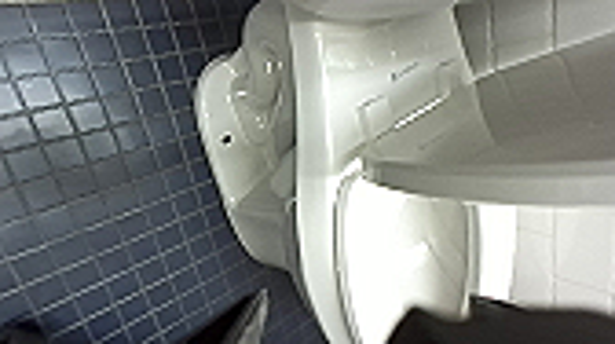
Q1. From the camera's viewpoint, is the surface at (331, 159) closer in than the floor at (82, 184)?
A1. yes

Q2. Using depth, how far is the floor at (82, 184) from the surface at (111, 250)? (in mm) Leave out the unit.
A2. 132

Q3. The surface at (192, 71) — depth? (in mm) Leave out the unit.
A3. 679

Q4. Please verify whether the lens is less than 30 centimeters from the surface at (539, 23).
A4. no

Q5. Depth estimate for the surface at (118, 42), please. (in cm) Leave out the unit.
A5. 59.6

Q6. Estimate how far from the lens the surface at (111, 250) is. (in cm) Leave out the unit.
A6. 60.9

